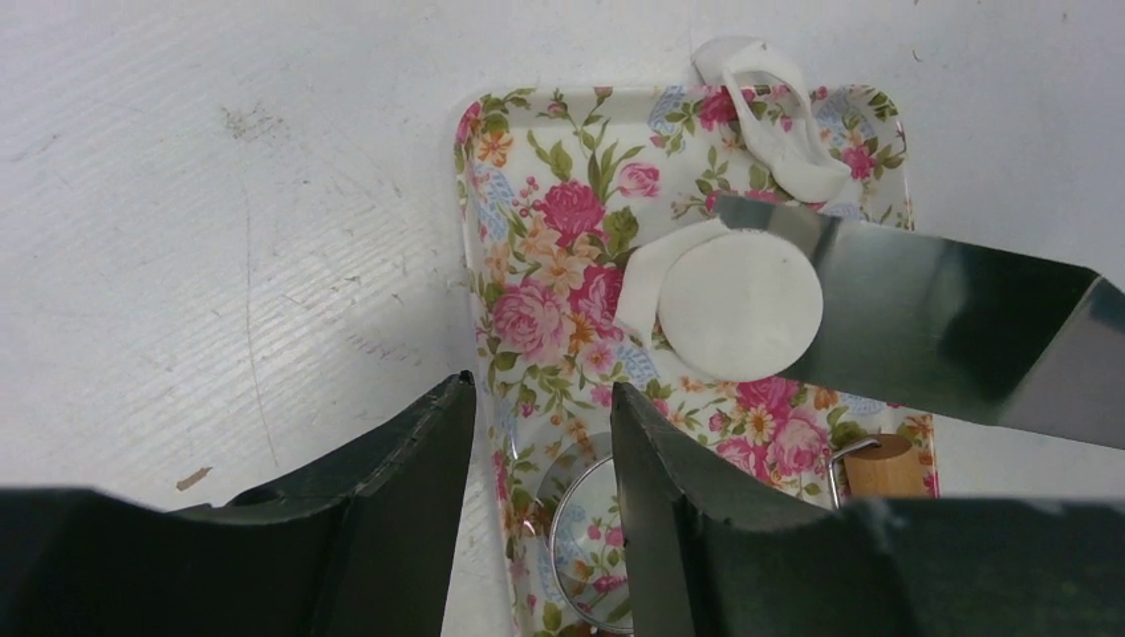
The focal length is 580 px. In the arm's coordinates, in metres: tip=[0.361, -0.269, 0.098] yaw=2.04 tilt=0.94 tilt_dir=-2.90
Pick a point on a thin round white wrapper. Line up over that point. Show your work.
Thin round white wrapper: pixel (739, 305)
Going straight down, the gripper lands at: (488, 373)
Offset right in the picture: about 0.092 m
Offset up in the picture: about 0.027 m
Picture right, in the arm's axes = (cos(yaw), sin(yaw)) = (cos(2.04), sin(2.04)) = (-0.452, 0.892)
Picture up, in the arm's axes = (-sin(yaw), cos(yaw)) = (-0.892, -0.452)
Move = offset right * picture right + offset up * picture up = 0.092 * (-0.452, 0.892) + 0.027 * (-0.892, -0.452) = (-0.066, 0.070) m
Goal = tip + move = (0.361, -0.269) + (-0.066, 0.070) = (0.295, -0.199) m
Length of the move = sqrt((-0.066)^2 + 0.070^2) = 0.096 m
Already lined up (within 0.02 m)? 0.096 >= 0.02, so no
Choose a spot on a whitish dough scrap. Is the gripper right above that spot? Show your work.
Whitish dough scrap: pixel (776, 120)
Going straight down, the gripper lands at: (488, 373)
Offset right in the picture: about 0.135 m
Offset up in the picture: about 0.118 m
Picture right, in the arm's axes = (cos(yaw), sin(yaw)) = (cos(2.04), sin(2.04)) = (-0.452, 0.892)
Picture up, in the arm's axes = (-sin(yaw), cos(yaw)) = (-0.892, -0.452)
Move = offset right * picture right + offset up * picture up = 0.135 * (-0.452, 0.892) + 0.118 * (-0.892, -0.452) = (-0.166, 0.067) m
Goal = tip + move = (0.361, -0.269) + (-0.166, 0.067) = (0.195, -0.202) m
Length of the move = sqrt((-0.166)^2 + 0.067^2) = 0.179 m
Lined up (within 0.02 m)? 0.179 >= 0.02, so no
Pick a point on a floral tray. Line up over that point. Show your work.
Floral tray: pixel (531, 199)
Going straight down, the gripper lands at: (488, 373)
Offset right in the picture: about 0.017 m
Offset up in the picture: about 0.071 m
Picture right, in the arm's axes = (cos(yaw), sin(yaw)) = (cos(2.04), sin(2.04)) = (-0.452, 0.892)
Picture up, in the arm's axes = (-sin(yaw), cos(yaw)) = (-0.892, -0.452)
Move = offset right * picture right + offset up * picture up = 0.017 * (-0.452, 0.892) + 0.071 * (-0.892, -0.452) = (-0.071, -0.017) m
Goal = tip + move = (0.361, -0.269) + (-0.071, -0.017) = (0.290, -0.286) m
Length of the move = sqrt((-0.071)^2 + (-0.017)^2) = 0.073 m
Already lined up (within 0.02 m)? 0.073 >= 0.02, so no
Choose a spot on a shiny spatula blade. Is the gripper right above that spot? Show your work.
Shiny spatula blade: pixel (929, 319)
Going straight down, the gripper lands at: (488, 373)
Offset right in the picture: about 0.150 m
Offset up in the picture: about 0.022 m
Picture right, in the arm's axes = (cos(yaw), sin(yaw)) = (cos(2.04), sin(2.04)) = (-0.452, 0.892)
Picture up, in the arm's axes = (-sin(yaw), cos(yaw)) = (-0.892, -0.452)
Move = offset right * picture right + offset up * picture up = 0.150 * (-0.452, 0.892) + 0.022 * (-0.892, -0.452) = (-0.087, 0.124) m
Goal = tip + move = (0.361, -0.269) + (-0.087, 0.124) = (0.274, -0.145) m
Length of the move = sqrt((-0.087)^2 + 0.124^2) = 0.151 m
Lined up (within 0.02 m)? 0.151 >= 0.02, so no
